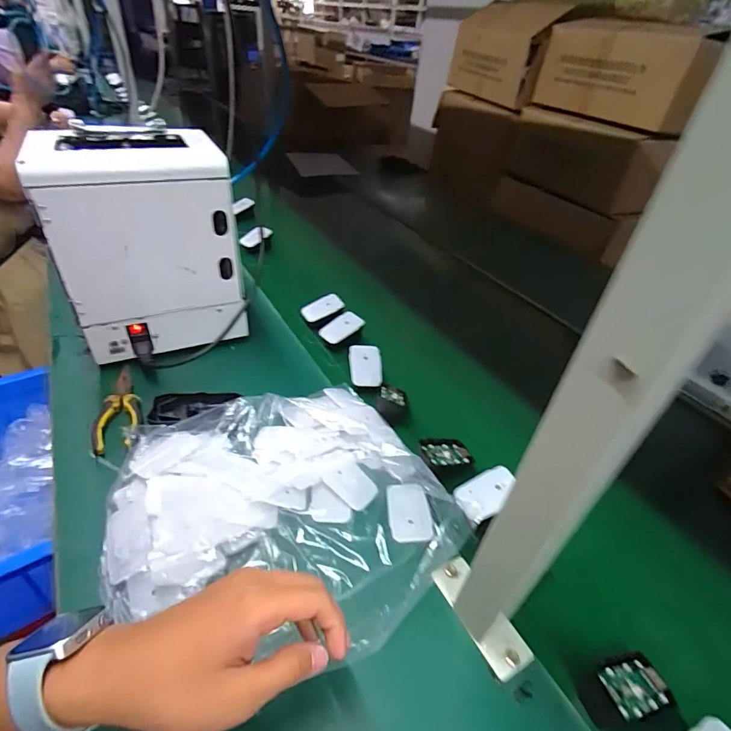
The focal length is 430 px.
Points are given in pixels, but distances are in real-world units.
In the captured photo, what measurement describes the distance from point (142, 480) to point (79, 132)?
1.512 feet

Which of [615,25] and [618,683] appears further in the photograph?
[615,25]

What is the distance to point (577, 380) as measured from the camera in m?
0.221

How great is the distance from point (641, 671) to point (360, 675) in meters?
0.238

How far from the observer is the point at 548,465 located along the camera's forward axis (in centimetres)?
25.8

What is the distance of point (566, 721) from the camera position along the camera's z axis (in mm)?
337

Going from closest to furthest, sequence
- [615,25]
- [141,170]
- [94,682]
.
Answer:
[94,682] < [141,170] < [615,25]

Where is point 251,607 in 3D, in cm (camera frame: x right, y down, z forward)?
(-6.8, 14.5, 25.5)

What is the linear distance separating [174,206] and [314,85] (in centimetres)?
149.9

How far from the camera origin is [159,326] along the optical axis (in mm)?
603

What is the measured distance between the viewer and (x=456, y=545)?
0.427m

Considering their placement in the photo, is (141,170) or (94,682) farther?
(141,170)

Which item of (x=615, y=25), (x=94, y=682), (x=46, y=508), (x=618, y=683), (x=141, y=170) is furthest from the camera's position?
(x=615, y=25)

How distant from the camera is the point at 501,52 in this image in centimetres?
157.9

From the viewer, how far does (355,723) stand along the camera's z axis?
0.338 m

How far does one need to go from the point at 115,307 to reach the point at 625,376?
58.3 cm

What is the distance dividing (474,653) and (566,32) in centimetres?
173.1

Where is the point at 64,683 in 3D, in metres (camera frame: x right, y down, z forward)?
(-0.166, 0.176, 0.236)

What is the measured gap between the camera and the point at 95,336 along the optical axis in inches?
22.57

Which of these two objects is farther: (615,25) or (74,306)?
(615,25)

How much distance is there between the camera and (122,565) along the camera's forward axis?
385 mm

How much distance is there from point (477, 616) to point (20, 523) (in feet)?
2.120

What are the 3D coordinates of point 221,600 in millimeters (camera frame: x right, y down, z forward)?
(-89, 144, 263)
